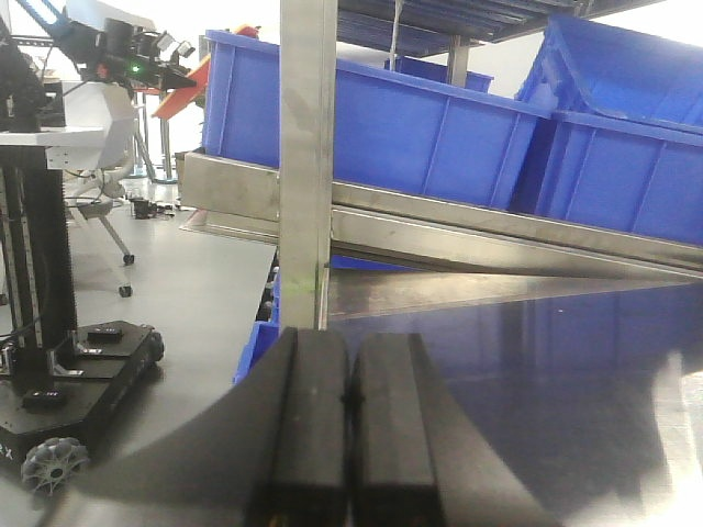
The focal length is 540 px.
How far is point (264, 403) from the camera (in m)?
0.085
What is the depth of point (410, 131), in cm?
73.9
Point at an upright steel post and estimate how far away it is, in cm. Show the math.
Location: (307, 166)
Opposite edges: (280, 163), (332, 165)
Span in the image = sqrt((332 - 280)^2 + (165 - 163)^2) = 52 px
True span ≈ 6.1 cm
Distance = focal length * true span / span in the image = 540 * 6.1 / 52 = 63.3 cm
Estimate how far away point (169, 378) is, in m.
1.840
